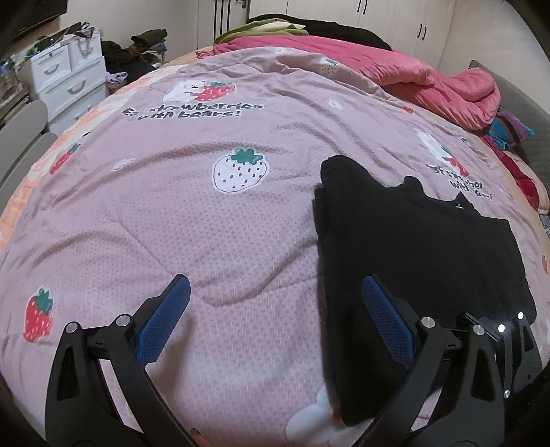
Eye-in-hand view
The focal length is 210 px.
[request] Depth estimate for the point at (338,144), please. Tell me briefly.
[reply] 27.8 cm.
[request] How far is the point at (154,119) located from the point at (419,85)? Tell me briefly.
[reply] Somewhere around 102.9 cm.
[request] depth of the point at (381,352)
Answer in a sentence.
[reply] I'd estimate 10.4 cm.
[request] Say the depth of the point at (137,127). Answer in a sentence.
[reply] That's 25.7 cm.
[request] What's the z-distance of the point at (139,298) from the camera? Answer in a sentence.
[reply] The point at (139,298) sits about 12.8 cm away.
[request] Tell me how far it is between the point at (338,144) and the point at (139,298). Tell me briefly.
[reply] Approximately 29.5 cm.
